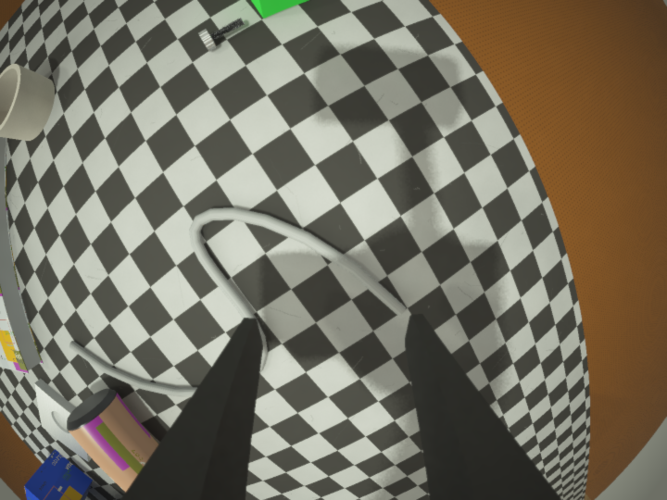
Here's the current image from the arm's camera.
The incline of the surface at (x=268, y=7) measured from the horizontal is 90 degrees.
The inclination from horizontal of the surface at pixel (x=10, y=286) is 90 degrees.
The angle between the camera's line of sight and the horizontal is 80 degrees.
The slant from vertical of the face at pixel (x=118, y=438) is 27 degrees.
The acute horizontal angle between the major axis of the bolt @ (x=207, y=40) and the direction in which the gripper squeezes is 29 degrees.
